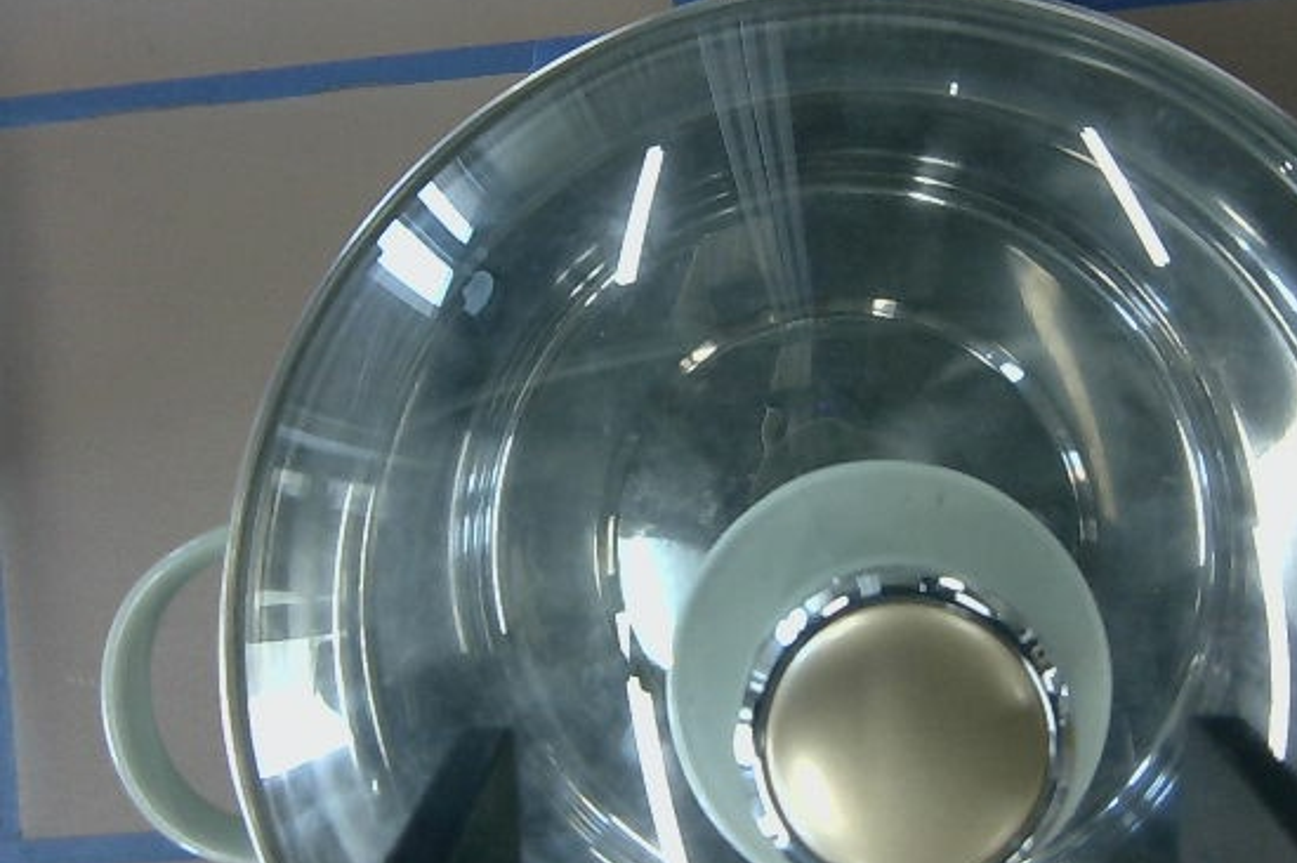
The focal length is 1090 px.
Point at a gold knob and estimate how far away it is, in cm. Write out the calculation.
Location: (909, 732)
Opposite edges: (794, 653), (1023, 835)
Size in pixels = sqrt((1023 - 794)^2 + (835 - 653)^2) = 293 px
Real size ≈ 3.7 cm
Depth = focal length * real size / size in pixels = 1090 * 3.7 / 293 = 13.8 cm
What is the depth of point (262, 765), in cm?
20.0
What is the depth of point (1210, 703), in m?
0.235
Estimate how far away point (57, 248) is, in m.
0.346
